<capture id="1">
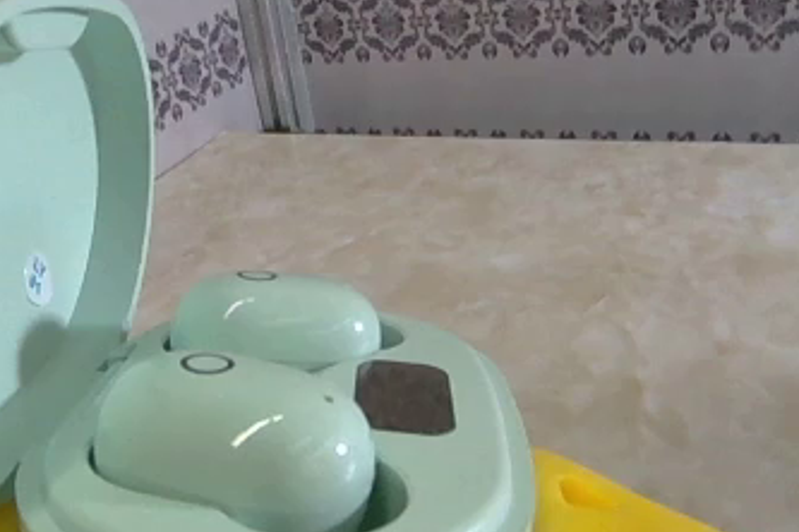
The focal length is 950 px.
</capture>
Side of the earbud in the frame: left.
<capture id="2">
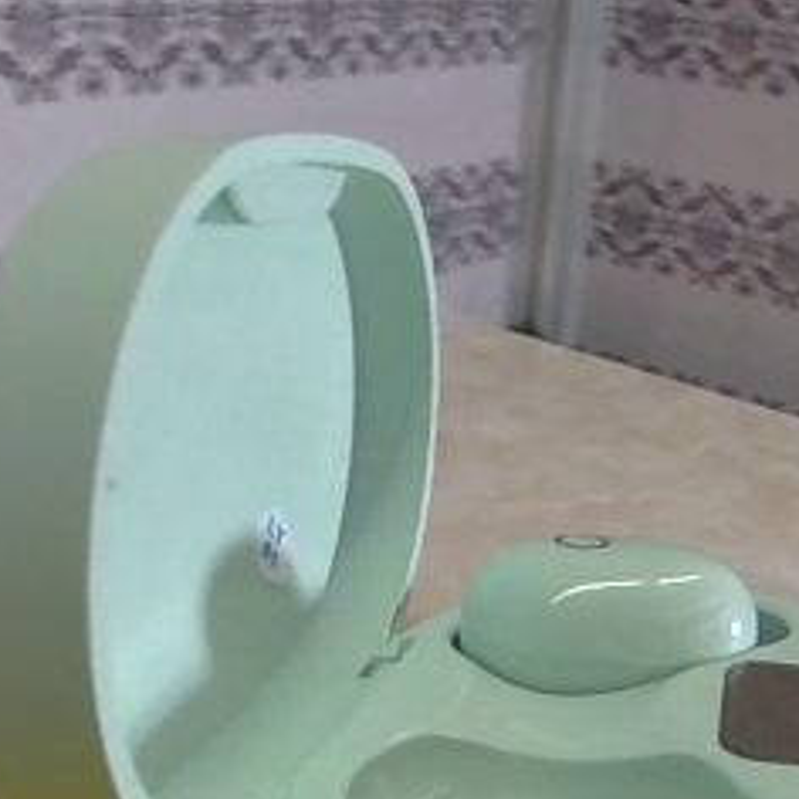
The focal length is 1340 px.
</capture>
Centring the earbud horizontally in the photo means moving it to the left.
